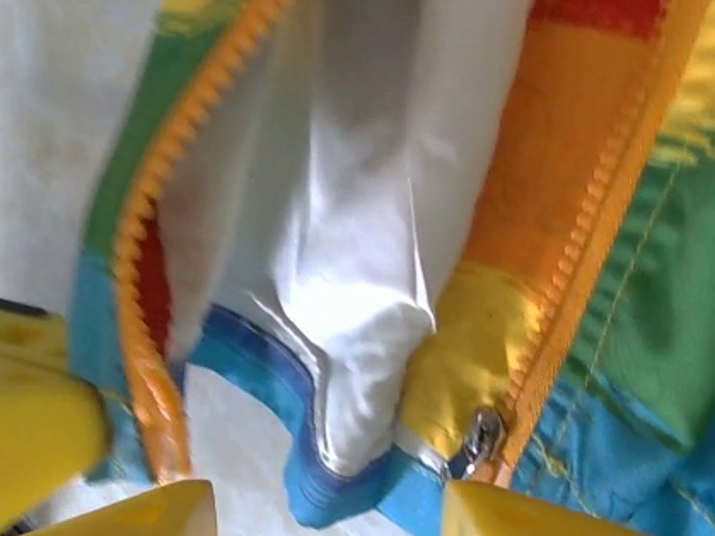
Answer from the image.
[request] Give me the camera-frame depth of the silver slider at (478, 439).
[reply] Depth: 161 mm.
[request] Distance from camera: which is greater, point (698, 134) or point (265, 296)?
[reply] Point (265, 296) sits farther back.
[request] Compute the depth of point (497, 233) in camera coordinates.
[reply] It's about 159 mm away.
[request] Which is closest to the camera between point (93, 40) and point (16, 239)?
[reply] Pretty sure it's point (93, 40).
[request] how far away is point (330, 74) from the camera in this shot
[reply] The camera is 156 mm from point (330, 74).
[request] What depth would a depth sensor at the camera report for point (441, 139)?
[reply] Somewhere near 136 mm.
